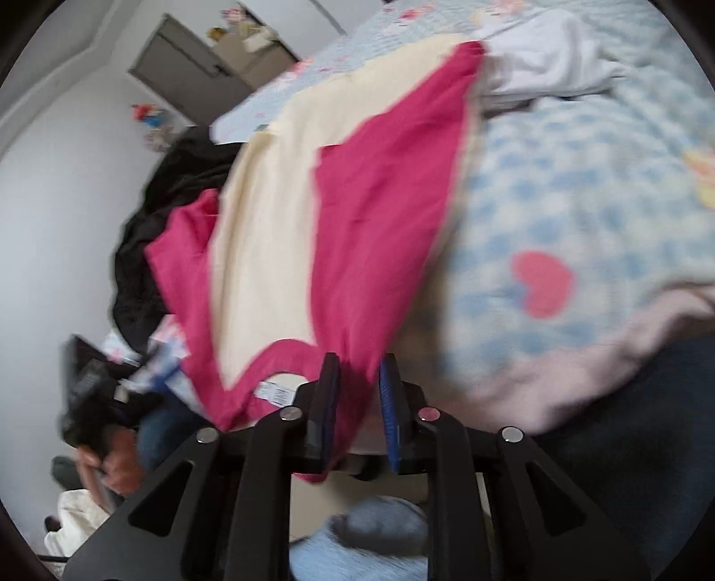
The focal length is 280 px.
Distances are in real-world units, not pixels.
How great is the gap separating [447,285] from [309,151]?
0.335 meters

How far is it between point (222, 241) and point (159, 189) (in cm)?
26.2

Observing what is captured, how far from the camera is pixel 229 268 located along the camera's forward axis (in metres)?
0.327

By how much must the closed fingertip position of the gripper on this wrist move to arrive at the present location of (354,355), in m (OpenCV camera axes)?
(-0.002, -0.004, 0.007)

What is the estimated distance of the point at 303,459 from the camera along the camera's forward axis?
6.6cm

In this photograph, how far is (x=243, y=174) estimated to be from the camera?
424 mm

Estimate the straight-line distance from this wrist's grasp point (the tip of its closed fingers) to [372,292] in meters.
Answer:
0.039

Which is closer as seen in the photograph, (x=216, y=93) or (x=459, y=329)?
(x=459, y=329)

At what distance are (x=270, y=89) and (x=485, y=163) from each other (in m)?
1.261

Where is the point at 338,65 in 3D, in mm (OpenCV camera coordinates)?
(-58, -727, 663)

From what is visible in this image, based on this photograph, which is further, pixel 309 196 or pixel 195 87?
pixel 195 87

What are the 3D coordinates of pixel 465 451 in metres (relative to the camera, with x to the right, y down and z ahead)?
(0.030, 0.043, 0.060)

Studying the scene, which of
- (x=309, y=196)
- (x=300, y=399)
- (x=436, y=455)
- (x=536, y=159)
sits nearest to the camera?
(x=436, y=455)

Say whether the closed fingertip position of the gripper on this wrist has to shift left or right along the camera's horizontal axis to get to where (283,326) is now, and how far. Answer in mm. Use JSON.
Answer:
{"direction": "left", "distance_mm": 66}

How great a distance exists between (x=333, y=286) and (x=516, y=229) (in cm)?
12.1

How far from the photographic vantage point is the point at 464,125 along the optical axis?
17.1 centimetres

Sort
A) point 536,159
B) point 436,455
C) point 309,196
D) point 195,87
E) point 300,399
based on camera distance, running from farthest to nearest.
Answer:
point 195,87 → point 309,196 → point 536,159 → point 300,399 → point 436,455

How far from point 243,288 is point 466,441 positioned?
288 mm

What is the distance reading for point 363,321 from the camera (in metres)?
0.139

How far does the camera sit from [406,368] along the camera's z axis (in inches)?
5.82

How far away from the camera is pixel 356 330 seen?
13.9 centimetres

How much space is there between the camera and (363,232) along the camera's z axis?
0.604ft

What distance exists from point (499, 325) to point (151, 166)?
2.948 meters

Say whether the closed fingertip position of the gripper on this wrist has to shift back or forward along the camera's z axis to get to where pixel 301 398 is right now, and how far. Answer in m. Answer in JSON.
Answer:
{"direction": "back", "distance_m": 0.034}

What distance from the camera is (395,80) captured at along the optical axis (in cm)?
36.3

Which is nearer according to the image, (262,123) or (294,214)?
(294,214)

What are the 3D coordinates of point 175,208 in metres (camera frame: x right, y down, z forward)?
(-0.340, -0.157, 0.418)
